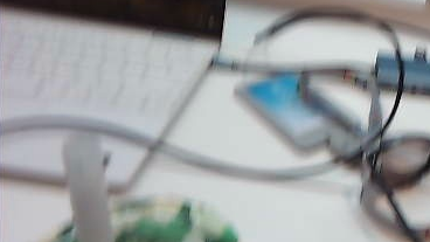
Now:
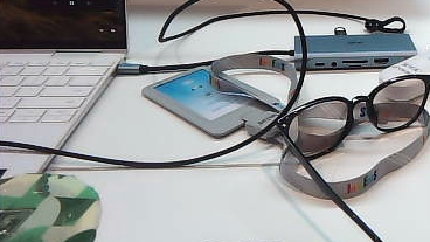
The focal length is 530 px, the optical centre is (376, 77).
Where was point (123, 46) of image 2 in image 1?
[217, 36]
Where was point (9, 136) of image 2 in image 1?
[114, 124]
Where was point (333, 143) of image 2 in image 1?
[412, 181]
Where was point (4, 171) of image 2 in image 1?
[107, 161]
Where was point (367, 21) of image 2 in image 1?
out of view
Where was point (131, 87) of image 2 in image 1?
[224, 82]
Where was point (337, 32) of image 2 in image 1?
[418, 50]
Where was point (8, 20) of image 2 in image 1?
out of view
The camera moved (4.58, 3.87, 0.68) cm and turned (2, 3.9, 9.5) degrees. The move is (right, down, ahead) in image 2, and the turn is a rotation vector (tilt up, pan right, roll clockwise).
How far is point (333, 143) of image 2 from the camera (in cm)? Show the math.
Same point in image 1: (412, 181)
Lens distortion: small
With the camera's turn undone = (412, 181) rotated by (-2, -3.9, -9.5) degrees = (394, 195)
Parallax in x = 394 - 333 = 61 px
Pixels from centre = 394 - 376 = 18 px
Depth = (focal length · move right - pixels from centre · move ahead) / parallax = (530 · 4.58 - 18 · 0.68) / 61 = (2427.4 - 12.24) / 61 = 2415.16 / 61 = 39.6 cm
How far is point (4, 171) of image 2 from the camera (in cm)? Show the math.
Same point in image 1: (107, 161)
Lens distortion: small
With the camera's turn undone = (107, 161) rotated by (-2, -3.9, -9.5) degrees = (78, 232)
Parallax in x = 78 - 4 = 74 px
Pixels from centre = 78 - 376 = -298 px
Depth = (focal length · move right - pixels from centre · move ahead) / parallax = (530 · 4.58 - (-298) · 0.68) / 74 = (2427.4 - (-202.64)) / 74 = 2630.04 / 74 = 35.5 cm
